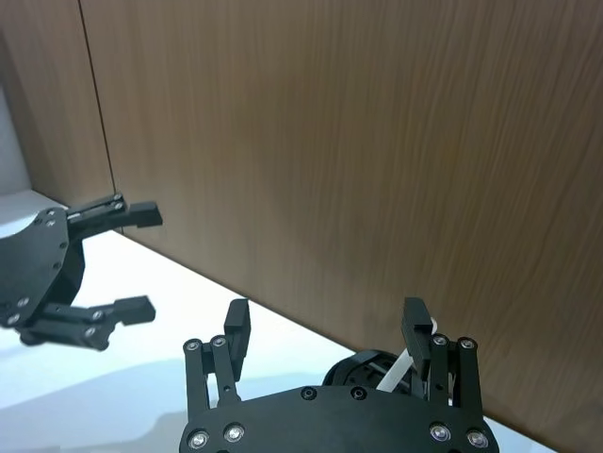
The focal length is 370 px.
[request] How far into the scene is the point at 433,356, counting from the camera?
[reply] 138 millimeters.
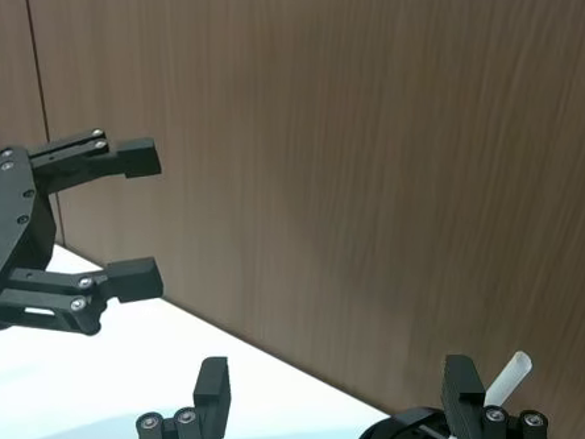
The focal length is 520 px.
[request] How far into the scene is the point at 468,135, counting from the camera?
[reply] 341 millimeters.
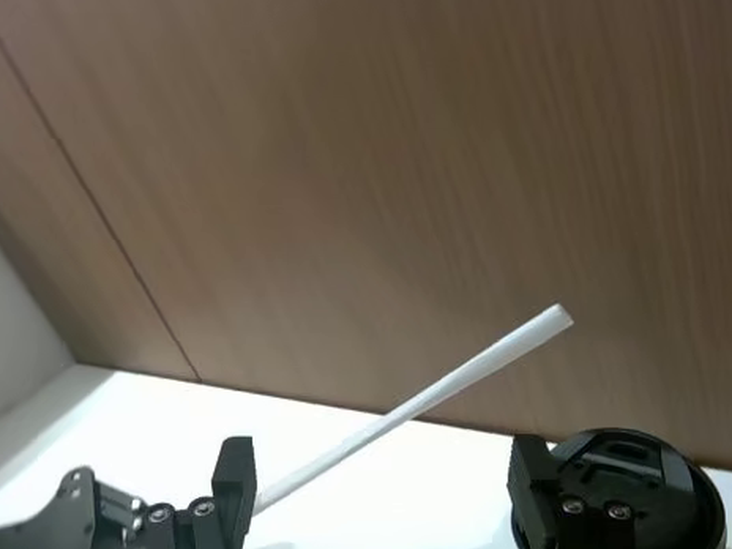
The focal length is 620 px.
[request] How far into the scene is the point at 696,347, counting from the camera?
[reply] 355 millimeters.
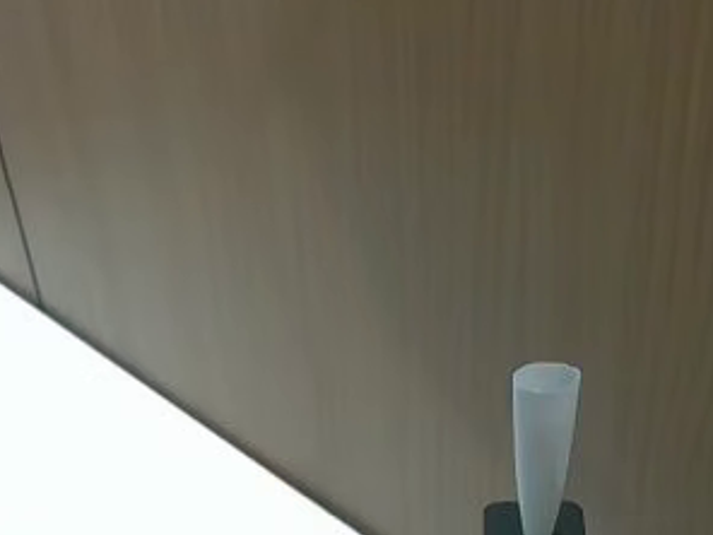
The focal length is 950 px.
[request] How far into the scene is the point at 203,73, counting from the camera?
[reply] 461 millimeters.
